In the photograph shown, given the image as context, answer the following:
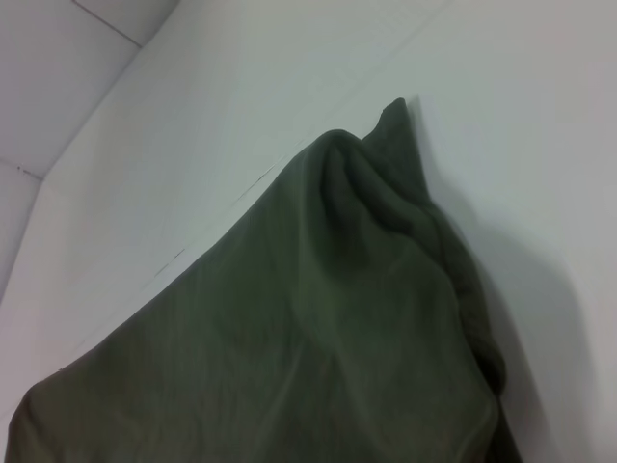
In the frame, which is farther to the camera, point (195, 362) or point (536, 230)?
point (195, 362)

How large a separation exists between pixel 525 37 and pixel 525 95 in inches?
1.49

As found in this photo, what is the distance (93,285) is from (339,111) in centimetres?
39.7

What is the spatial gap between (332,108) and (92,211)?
513 mm

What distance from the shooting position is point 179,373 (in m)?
0.401

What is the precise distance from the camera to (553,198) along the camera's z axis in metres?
0.244

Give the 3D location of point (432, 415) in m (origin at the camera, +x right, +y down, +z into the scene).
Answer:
(0.044, 0.068, 0.221)

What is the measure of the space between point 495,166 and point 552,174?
32 mm

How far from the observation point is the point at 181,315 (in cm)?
43.2

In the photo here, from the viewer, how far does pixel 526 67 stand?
288 mm

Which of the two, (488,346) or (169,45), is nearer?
(488,346)

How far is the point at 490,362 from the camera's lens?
0.225 metres

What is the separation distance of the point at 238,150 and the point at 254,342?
21.9 cm

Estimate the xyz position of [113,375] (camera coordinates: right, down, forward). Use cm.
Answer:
(-16.7, 11.7, 48.8)

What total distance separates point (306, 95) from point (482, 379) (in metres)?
0.300

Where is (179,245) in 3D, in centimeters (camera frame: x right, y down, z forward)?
(-12.0, 1.0, 52.4)

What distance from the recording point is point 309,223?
293 millimetres

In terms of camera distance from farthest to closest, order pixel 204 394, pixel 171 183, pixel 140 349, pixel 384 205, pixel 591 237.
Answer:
pixel 171 183 > pixel 140 349 > pixel 204 394 > pixel 384 205 > pixel 591 237

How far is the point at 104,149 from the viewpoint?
35.86 inches

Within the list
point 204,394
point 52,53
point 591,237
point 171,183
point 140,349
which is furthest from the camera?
point 52,53

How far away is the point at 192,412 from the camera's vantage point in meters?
0.370

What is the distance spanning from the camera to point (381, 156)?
32.8 centimetres

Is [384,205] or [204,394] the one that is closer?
[384,205]
